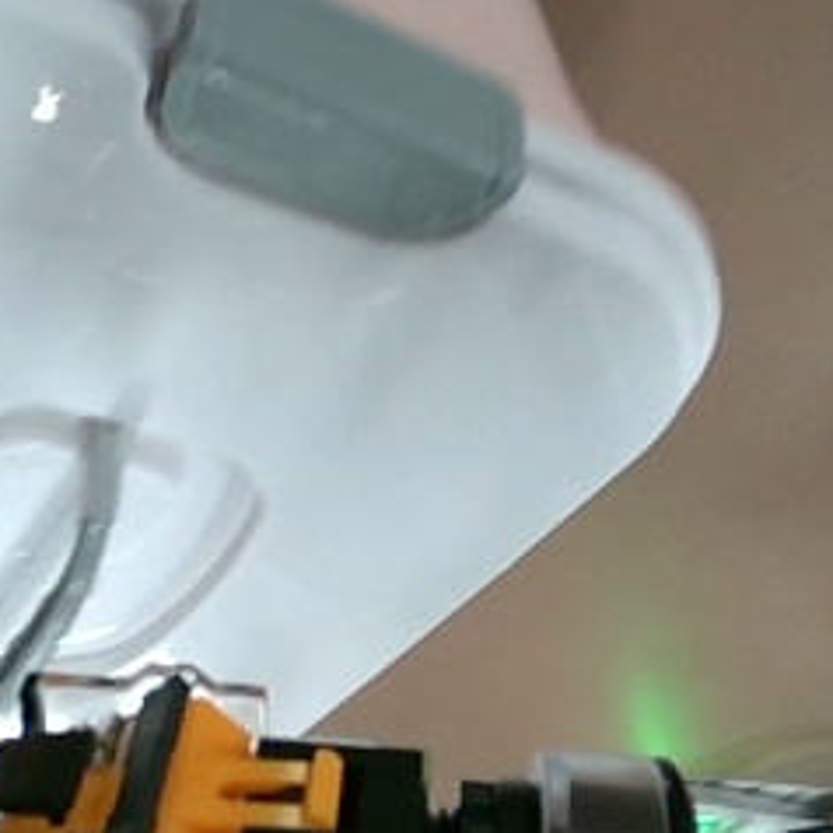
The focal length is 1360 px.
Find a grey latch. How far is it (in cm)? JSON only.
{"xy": [288, 96], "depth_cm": 22.1}
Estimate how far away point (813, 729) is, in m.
0.890
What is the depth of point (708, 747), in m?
0.893
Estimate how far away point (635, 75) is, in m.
0.428
